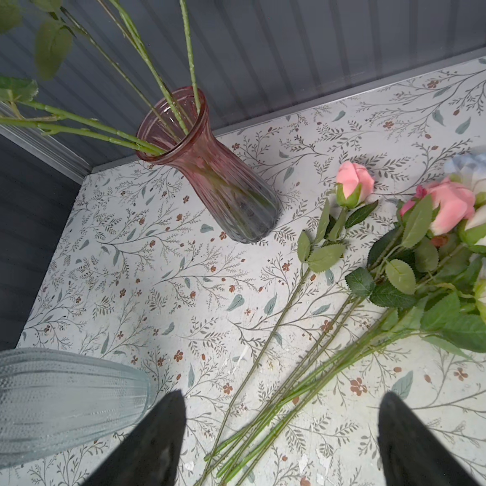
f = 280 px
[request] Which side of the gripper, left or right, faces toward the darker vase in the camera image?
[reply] left
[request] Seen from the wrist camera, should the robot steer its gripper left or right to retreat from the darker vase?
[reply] right
